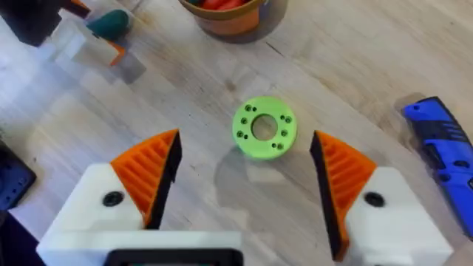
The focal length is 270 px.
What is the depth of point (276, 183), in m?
0.383
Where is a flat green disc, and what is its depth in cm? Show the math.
Pixel: (264, 127)
Edges: (242, 105), (287, 150)
Apparent size = √((287 - 242)² + (150 - 105)²) = 64 px
Real size ≈ 8.7 cm
Distance = focal length · real size / apparent size = 270 · 8.7 / 64 = 36.7 cm
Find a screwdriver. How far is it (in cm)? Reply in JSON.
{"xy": [443, 148], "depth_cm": 33.3}
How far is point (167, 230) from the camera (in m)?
0.392
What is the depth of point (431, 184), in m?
0.362
